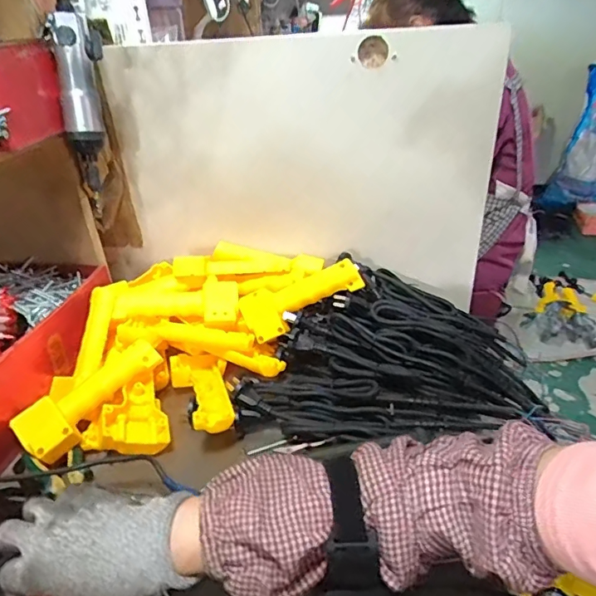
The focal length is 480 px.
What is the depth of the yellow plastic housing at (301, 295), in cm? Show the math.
Edge pixels: (244, 323), (363, 280)
Actual span ≈ 16.6 cm
Apparent span = sqrt((363 - 244)^2 + (323 - 280)^2) = 127 px
Distance = focal length * actual span / apparent span = 480 * 16.6 / 127 = 62.7 cm
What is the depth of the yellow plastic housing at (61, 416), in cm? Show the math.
Edge pixels: (23, 448), (158, 351)
Actual span ≈ 18.6 cm
Apparent span = sqrt((158 - 23)^2 + (448 - 351)^2) = 166 px
Distance = focal length * actual span / apparent span = 480 * 18.6 / 166 = 53.8 cm
